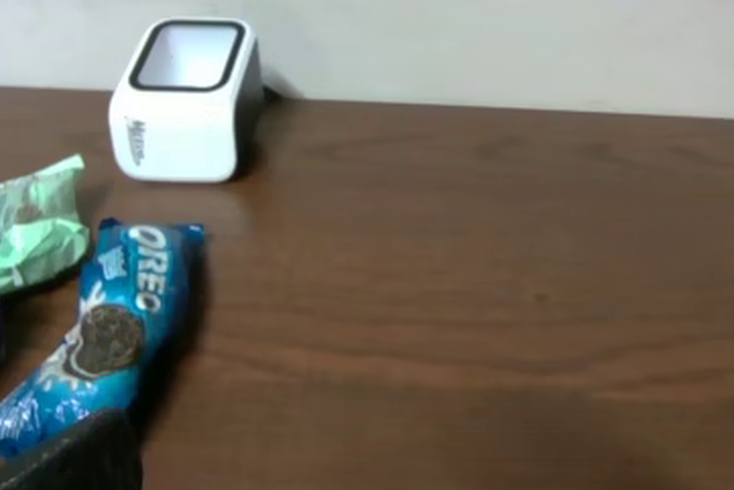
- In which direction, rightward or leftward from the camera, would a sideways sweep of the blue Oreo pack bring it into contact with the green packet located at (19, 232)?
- leftward
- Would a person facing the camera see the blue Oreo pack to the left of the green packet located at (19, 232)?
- yes
